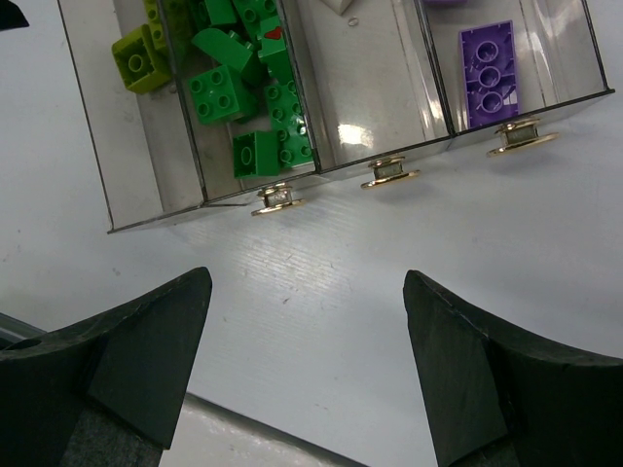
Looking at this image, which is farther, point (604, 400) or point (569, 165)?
point (569, 165)

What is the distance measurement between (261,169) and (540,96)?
0.196 m

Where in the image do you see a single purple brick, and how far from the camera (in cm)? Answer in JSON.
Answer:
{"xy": [487, 69], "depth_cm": 24.2}

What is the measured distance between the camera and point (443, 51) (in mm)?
267

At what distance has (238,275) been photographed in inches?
12.56

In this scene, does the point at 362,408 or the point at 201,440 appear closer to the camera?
the point at 362,408

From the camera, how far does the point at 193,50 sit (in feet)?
0.905

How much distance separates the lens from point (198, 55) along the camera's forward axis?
0.922ft

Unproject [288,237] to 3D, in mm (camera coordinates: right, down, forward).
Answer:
(-24, 5, 306)

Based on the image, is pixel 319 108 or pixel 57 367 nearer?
pixel 57 367

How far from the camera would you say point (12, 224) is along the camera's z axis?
0.375 meters

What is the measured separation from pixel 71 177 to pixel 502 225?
0.373 meters

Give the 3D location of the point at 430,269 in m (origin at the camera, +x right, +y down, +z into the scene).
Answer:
(0.082, 0.028, 0.281)

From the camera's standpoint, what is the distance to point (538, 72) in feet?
0.830

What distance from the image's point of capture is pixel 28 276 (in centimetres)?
37.5

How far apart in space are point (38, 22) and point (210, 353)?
0.342 meters

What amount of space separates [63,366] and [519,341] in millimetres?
88

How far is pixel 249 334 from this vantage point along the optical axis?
12.61 inches
